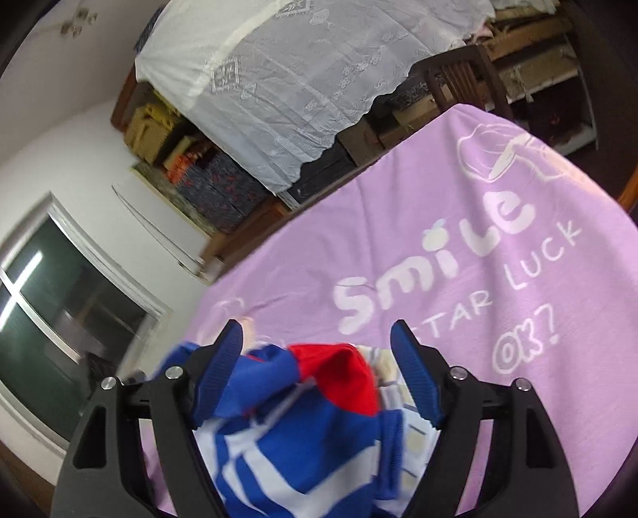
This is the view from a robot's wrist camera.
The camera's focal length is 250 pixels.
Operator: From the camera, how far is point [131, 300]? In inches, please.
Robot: 45.7 inches
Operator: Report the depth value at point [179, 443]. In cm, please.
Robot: 4.2 centimetres
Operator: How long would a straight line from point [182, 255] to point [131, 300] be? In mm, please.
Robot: 453 millimetres
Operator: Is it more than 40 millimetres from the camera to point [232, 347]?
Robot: yes
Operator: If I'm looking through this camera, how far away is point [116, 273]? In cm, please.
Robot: 111.7 centimetres
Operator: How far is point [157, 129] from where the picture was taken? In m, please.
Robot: 1.131 metres
